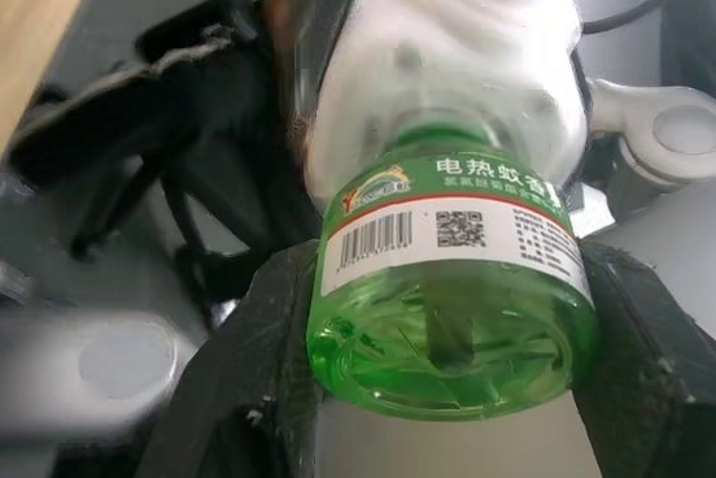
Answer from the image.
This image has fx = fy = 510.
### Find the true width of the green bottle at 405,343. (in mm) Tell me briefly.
Width-wise, the green bottle at 405,343 comes in at 37 millimeters.

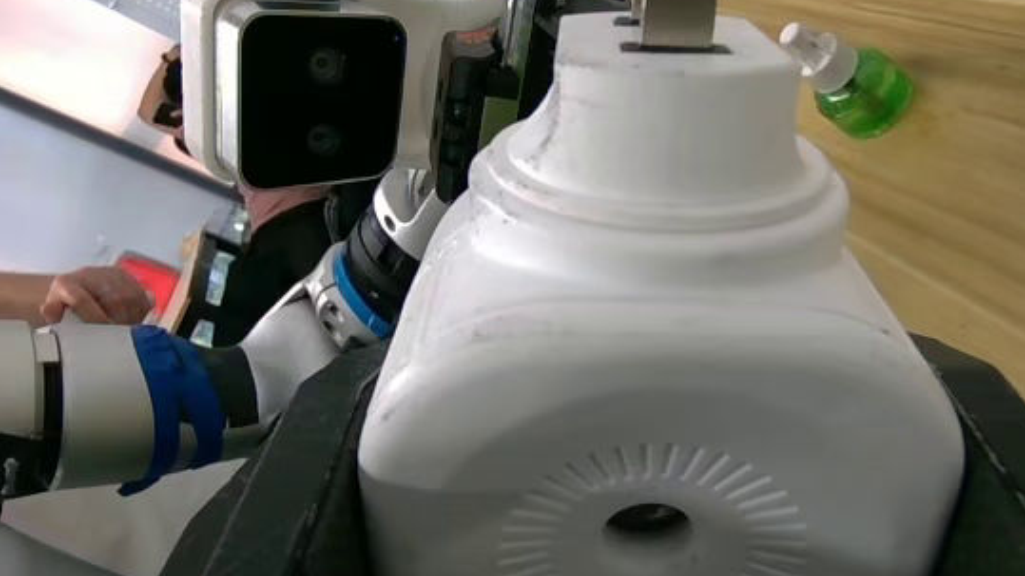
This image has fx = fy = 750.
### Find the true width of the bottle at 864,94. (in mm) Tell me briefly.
Width-wise, the bottle at 864,94 comes in at 34 millimeters.

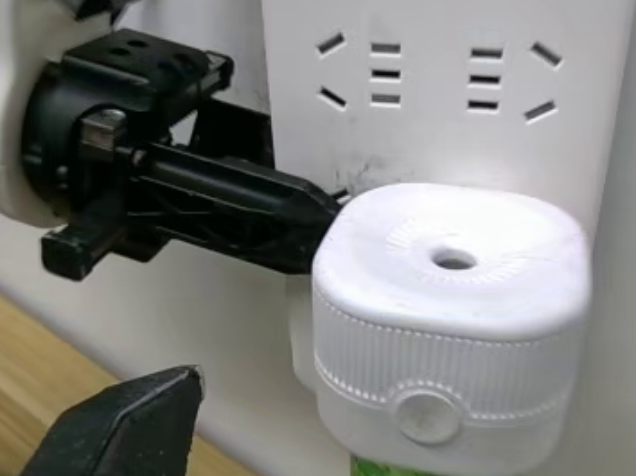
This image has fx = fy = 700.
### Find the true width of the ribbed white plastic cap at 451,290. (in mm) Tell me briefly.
Width-wise, the ribbed white plastic cap at 451,290 comes in at 50 millimeters.

